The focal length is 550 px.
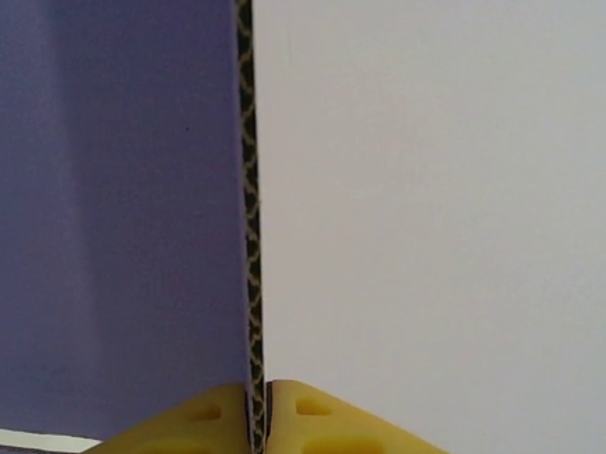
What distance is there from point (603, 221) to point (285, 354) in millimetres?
228

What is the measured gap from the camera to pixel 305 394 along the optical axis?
0.281 ft

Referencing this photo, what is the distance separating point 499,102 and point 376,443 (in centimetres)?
31.0

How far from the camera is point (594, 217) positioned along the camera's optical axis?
13.71 inches

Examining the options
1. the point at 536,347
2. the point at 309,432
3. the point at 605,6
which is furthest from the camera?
the point at 536,347

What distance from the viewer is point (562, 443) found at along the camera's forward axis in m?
0.386

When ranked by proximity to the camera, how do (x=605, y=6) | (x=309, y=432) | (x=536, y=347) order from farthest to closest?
(x=536, y=347)
(x=605, y=6)
(x=309, y=432)

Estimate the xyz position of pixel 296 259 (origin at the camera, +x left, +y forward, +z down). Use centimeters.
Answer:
(0.5, 39.1, 2.2)

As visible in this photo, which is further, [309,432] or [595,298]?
[595,298]

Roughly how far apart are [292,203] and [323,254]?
4.2 centimetres

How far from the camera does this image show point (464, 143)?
0.352m

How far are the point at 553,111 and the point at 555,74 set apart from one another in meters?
0.021

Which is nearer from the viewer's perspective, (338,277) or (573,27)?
(573,27)

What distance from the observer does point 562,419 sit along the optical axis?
382mm

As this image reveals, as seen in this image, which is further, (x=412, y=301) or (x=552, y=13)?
(x=412, y=301)

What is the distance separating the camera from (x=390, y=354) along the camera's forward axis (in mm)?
395

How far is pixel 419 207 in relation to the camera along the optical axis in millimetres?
367

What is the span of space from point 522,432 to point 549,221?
0.148 m

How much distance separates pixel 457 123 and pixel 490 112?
20mm

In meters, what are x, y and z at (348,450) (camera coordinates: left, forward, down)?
(-0.006, 0.073, 0.029)

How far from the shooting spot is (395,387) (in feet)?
1.314

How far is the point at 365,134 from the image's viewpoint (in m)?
0.362

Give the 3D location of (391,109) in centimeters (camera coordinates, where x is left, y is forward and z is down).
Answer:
(-5.6, 35.5, -7.6)
